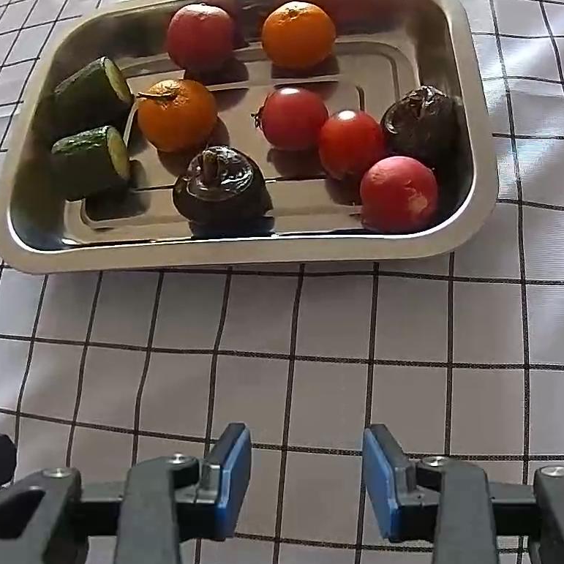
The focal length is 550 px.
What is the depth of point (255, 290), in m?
0.262
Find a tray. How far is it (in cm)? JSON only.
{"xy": [404, 33], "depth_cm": 29.2}
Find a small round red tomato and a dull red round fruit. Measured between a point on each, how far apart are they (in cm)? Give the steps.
Small round red tomato: at (351, 142), depth ≈ 25.1 cm
Dull red round fruit: at (399, 188), depth ≈ 23.3 cm
Difference across the image ≈ 3.3 cm
Depth difference = 25.1 - 23.3 = 1.8 cm
Distance = √(difference across the image² + depth difference²) = √(3.3² + 1.8²) = 3.8 cm
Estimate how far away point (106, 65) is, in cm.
27.8
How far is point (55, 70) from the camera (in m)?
0.292
